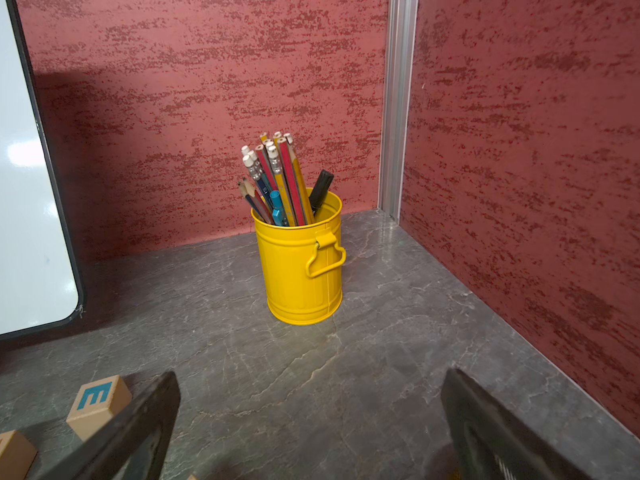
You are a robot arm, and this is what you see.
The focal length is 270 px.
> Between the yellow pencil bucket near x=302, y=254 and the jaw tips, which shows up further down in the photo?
The jaw tips
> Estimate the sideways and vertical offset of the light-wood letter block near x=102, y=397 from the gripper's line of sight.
Left 16.1 centimetres / down 11.2 centimetres
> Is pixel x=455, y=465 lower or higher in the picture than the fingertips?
Lower
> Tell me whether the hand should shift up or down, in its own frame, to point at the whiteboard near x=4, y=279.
Down
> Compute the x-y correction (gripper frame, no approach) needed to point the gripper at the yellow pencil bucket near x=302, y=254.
Left 0.7 centimetres / down 3.9 centimetres
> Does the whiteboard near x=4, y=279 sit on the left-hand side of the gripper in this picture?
Yep
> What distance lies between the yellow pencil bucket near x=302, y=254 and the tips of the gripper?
Roughly 15.9 centimetres
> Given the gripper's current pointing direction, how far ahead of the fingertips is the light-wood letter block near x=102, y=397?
Roughly 7.1 centimetres
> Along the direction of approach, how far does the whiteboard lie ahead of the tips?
Roughly 13.3 centimetres
